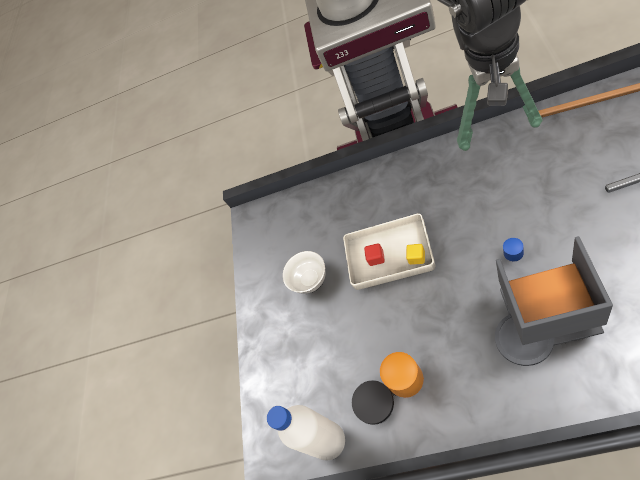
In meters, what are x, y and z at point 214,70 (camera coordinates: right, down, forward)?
(-0.641, -1.030, 3.120)

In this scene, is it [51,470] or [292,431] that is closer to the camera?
[292,431]

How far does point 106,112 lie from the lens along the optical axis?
3.310m

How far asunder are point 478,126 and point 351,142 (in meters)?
1.020

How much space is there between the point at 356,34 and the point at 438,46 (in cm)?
148.6

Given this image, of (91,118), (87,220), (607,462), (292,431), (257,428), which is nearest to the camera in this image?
(292,431)

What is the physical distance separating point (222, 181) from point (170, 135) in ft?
1.891

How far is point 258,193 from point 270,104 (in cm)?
160.3

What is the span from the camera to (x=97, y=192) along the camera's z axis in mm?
2950

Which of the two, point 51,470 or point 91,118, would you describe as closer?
point 51,470

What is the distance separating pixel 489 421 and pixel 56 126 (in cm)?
344.4

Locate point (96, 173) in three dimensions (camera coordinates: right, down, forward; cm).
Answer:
(-132.3, -39.4, 303.9)

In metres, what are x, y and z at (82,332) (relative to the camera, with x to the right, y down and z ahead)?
(-1.146, 0.446, 2.477)

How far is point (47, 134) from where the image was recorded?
3429 mm

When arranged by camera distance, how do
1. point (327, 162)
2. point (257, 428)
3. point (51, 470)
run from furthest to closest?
point (51, 470) → point (327, 162) → point (257, 428)

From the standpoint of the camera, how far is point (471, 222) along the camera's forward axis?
109.2 cm

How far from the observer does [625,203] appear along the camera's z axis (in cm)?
99.7

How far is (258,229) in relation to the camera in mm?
1287

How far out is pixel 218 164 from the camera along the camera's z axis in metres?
2.709

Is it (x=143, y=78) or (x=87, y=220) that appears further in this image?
(x=143, y=78)

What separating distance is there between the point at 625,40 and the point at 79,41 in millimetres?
3623

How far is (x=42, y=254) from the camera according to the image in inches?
112.49

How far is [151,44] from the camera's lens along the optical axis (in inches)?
138.41
